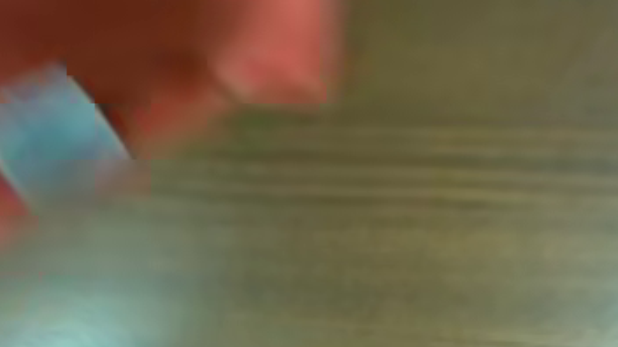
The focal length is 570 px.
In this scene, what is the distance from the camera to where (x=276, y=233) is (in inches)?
11.73

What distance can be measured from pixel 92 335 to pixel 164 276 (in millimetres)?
66

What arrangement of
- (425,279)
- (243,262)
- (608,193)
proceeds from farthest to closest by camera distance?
(243,262), (425,279), (608,193)

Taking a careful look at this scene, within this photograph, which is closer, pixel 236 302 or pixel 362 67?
pixel 362 67

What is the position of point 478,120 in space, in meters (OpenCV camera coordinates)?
(0.078, -0.024, 0.262)

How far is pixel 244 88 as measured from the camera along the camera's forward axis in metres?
0.288

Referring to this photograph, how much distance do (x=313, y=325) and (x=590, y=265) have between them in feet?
0.453

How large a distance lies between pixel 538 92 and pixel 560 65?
1.4 cm

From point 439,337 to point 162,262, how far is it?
156 millimetres

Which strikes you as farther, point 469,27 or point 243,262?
point 243,262

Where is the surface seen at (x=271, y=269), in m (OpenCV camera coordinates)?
(-0.020, 0.051, 0.301)

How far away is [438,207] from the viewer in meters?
0.272

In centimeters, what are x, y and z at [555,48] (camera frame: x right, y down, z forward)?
(10.8, -5.5, 25.0)

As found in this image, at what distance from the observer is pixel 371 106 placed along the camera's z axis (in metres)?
0.276

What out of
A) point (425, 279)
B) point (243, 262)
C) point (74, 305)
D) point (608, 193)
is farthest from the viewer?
point (74, 305)

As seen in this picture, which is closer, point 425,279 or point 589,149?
point 589,149

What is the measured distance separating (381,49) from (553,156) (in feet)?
0.304

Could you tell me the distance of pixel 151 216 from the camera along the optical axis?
0.319 m

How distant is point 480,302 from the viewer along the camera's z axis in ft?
0.889

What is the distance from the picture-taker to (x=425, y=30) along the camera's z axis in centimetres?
26.5

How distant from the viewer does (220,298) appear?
312 millimetres

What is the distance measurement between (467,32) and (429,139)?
5.1 cm

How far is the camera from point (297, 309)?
299 mm
